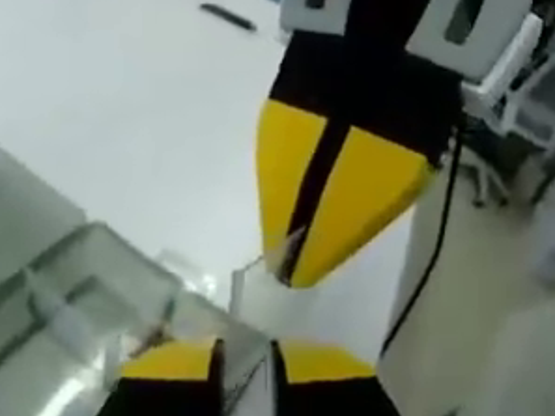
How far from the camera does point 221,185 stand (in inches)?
13.13

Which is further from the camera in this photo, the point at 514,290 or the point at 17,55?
the point at 514,290

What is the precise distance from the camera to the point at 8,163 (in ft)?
0.714

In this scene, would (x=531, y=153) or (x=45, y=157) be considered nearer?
(x=45, y=157)

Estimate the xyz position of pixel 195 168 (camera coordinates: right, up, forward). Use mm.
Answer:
(-70, 33, 334)

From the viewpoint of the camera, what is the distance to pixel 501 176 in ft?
9.147

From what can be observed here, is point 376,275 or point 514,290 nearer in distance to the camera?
point 376,275

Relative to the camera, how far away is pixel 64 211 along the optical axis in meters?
0.207

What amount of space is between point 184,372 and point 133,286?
5.30 inches

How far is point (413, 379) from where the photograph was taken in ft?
4.142

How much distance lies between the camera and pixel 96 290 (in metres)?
0.220

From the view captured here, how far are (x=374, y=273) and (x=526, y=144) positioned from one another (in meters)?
2.950

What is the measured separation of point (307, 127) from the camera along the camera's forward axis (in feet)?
0.333

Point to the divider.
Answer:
(247, 295)

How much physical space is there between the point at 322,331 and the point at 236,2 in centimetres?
71.5

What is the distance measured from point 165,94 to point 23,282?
288 mm

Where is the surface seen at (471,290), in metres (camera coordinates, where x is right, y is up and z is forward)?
(0.941, -0.411, 1.734)

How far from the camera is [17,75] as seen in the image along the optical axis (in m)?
0.327
